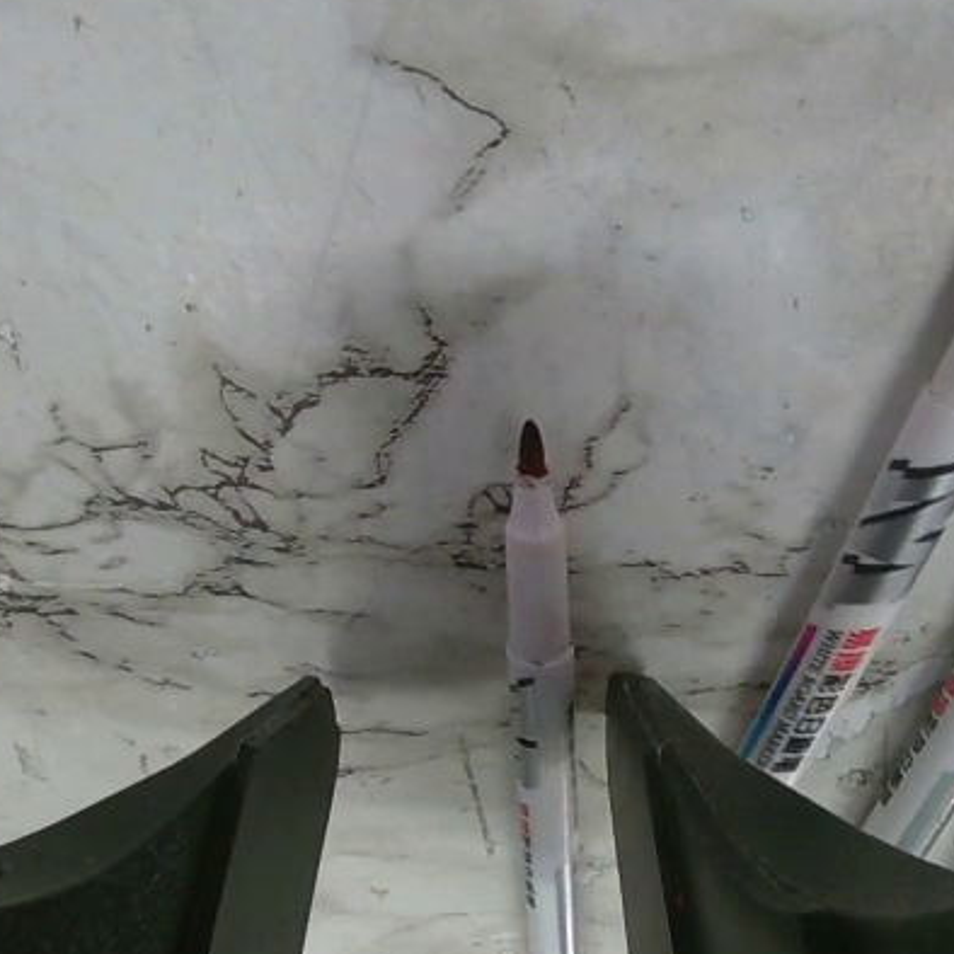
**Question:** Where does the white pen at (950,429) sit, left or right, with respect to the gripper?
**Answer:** Right.

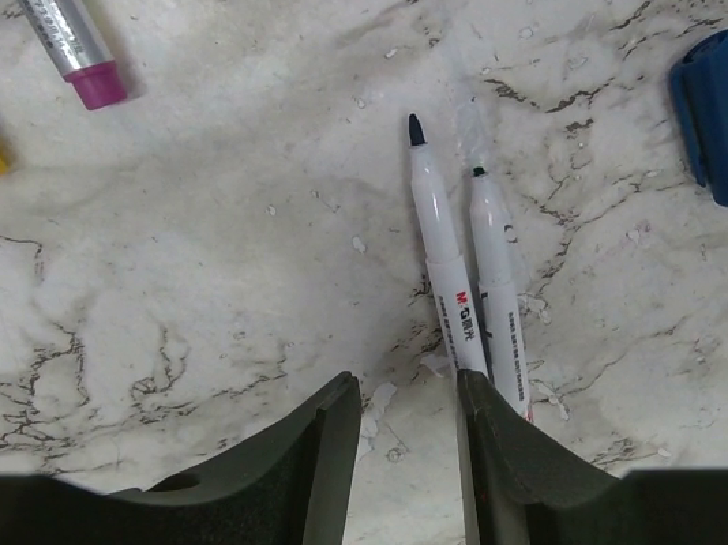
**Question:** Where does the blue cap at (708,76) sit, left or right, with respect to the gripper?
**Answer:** Right.

